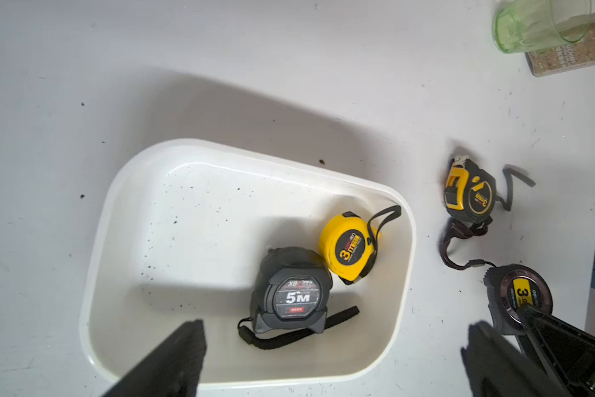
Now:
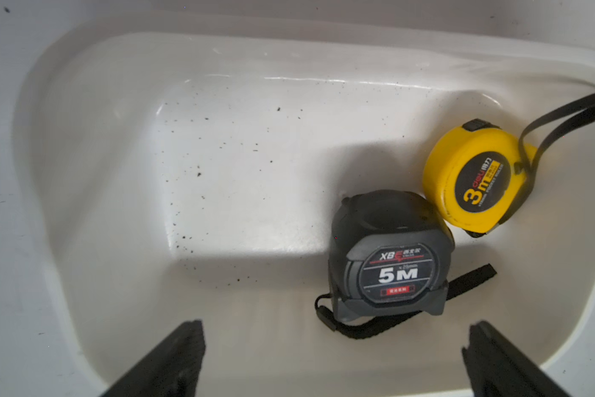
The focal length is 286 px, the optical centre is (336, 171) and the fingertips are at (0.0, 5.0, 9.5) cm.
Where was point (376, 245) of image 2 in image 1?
[287, 275]
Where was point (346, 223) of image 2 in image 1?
[270, 262]
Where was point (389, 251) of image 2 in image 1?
[294, 280]
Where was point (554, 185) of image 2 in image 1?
[386, 253]
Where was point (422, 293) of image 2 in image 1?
[310, 313]
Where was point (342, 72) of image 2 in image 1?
[280, 175]
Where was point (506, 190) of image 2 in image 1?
[363, 254]
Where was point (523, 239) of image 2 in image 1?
[373, 287]
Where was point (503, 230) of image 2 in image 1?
[364, 282]
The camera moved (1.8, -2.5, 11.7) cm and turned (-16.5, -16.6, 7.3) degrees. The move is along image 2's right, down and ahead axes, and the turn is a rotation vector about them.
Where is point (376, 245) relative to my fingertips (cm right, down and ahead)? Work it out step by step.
In image 1: (287, 275)
Lens distortion: small, but non-square pixels can throw off triangulation
Estimated depth ≈ 14.3 cm
Right of the camera ≈ 2.0 cm
Down from the camera ≈ 3.5 cm
Offset = (right, down, depth) - fingertips = (2.0, 3.5, 14.3) - (0.0, 5.0, 9.5) = (2.0, -1.5, 4.8) cm
Between the fingers? no
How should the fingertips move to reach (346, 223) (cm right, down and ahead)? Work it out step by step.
In image 1: (270, 262)
Lens distortion: small, but non-square pixels can throw off triangulation
Estimated depth ≈ 15.2 cm
Right of the camera ≈ 0.6 cm
Down from the camera ≈ 2.6 cm
Offset = (right, down, depth) - fingertips = (0.6, 2.6, 15.2) - (0.0, 5.0, 9.5) = (0.6, -2.4, 5.7) cm
Between the fingers? no
